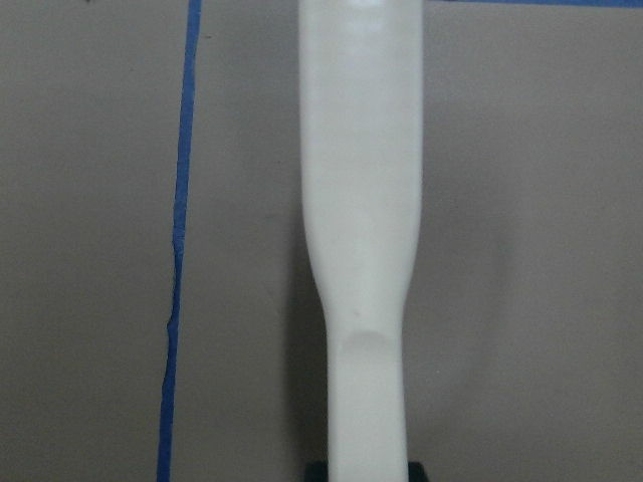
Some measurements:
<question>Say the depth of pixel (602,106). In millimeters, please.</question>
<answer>That's 340 mm.</answer>
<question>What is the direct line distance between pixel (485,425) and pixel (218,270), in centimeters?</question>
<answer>Somewhere around 23.1 cm.</answer>
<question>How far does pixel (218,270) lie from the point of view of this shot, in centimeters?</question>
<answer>35.6 cm.</answer>
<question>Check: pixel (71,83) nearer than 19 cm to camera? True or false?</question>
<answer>False.</answer>
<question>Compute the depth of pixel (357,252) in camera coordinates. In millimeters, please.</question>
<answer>Roughly 151 mm from the viewpoint.</answer>
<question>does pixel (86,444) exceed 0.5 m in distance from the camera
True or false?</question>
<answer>False.</answer>
